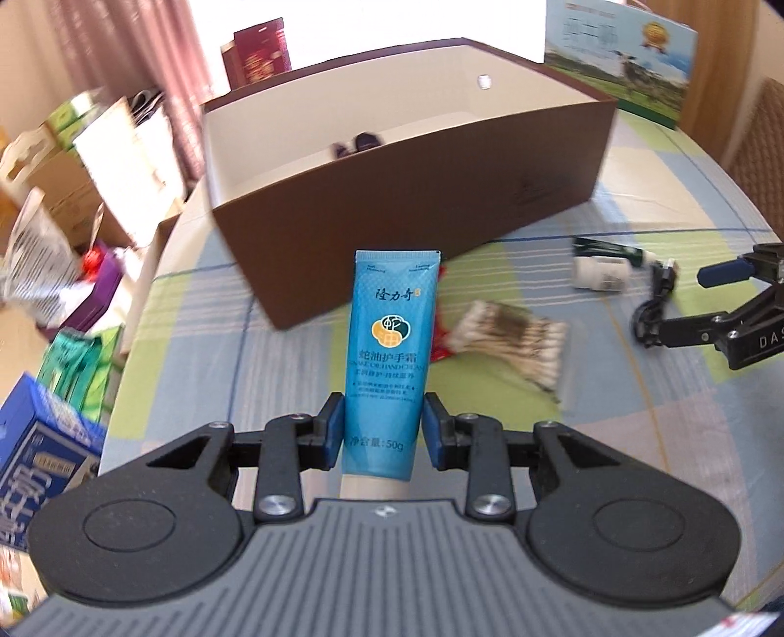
- Which would need the larger protective sleeve, the blue hand cream tube or the brown box @ [441, 196]?
(a) the brown box (b) the blue hand cream tube
- (a)
- Which item needs a wide doorway for the arm to carry it through, the blue hand cream tube or the brown box @ [441, 196]?
(a) the brown box (b) the blue hand cream tube
- (a)
